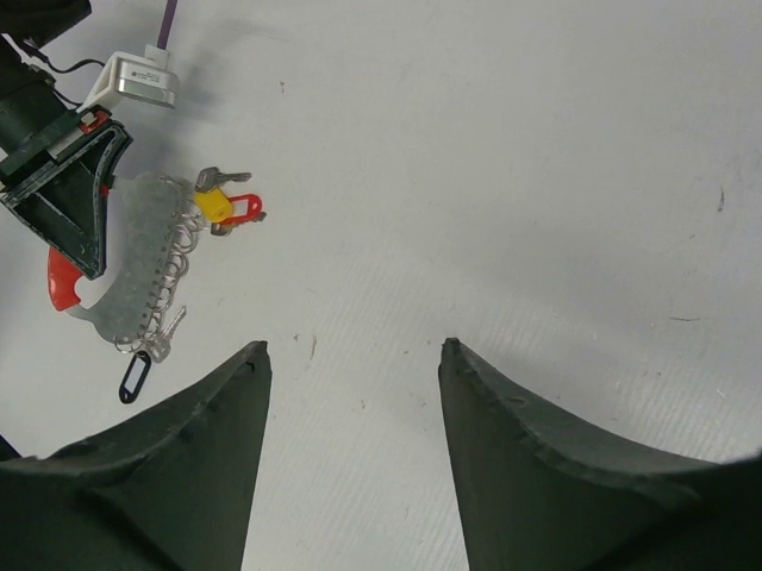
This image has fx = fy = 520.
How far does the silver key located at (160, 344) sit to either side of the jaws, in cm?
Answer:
16.9 cm to the left.
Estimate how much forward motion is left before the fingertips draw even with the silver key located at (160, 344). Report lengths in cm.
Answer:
16.3 cm.
